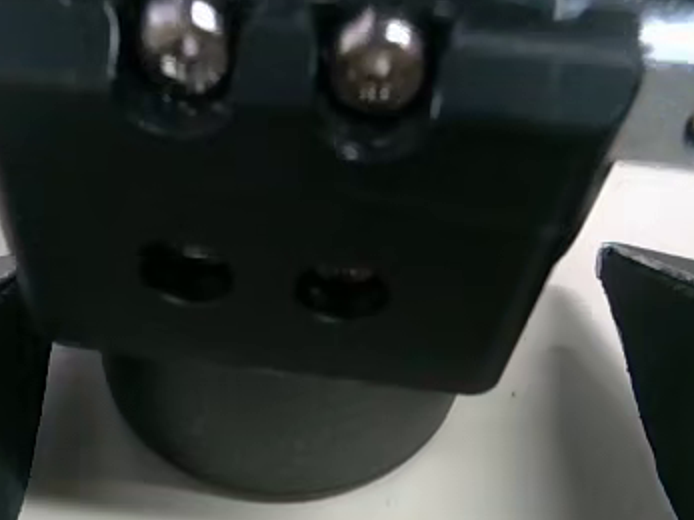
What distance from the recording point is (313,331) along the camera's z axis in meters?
0.06

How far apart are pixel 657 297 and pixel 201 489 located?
5.4cm

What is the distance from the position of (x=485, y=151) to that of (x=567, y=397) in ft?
0.21

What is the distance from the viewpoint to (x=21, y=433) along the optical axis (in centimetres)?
7.9

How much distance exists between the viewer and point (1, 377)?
73 millimetres

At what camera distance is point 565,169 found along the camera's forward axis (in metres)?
0.05

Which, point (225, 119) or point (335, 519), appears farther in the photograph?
point (335, 519)

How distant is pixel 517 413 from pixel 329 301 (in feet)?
0.17

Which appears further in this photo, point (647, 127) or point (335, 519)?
point (335, 519)

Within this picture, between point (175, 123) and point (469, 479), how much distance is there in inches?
2.50

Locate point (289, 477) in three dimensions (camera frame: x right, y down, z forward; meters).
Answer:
(-0.006, 0.023, 0.085)

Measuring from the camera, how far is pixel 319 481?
0.09 meters

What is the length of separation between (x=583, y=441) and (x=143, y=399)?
53 millimetres

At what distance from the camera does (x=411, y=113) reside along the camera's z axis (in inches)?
1.85

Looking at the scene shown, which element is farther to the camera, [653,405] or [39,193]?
[653,405]

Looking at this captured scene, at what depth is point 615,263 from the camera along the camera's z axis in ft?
0.32

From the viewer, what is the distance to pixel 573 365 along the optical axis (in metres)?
0.11

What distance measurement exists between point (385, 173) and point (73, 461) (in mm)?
61

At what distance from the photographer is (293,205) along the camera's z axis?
0.05m

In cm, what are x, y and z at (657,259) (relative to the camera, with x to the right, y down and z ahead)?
(3.4, 0.0, 9.1)

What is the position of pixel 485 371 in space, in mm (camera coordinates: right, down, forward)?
(10, 8, 60)
